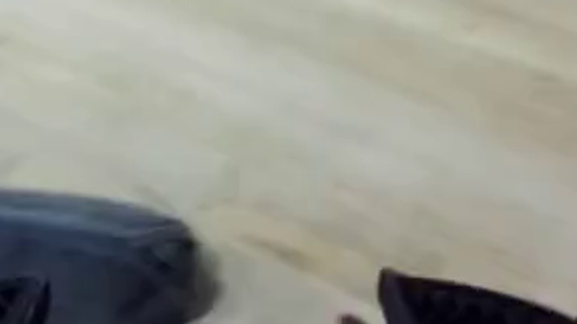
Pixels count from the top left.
### Which is nearer in depth, the spot at pixel (9, 79) or the spot at pixel (539, 208)?
spot at pixel (539, 208)

### the spot at pixel (385, 105) further than 0.2 m from cam
Reply YES or NO.
YES

### What's the length of the vector from the spot at pixel (565, 21) to the spot at pixel (121, 190), in m?
0.297

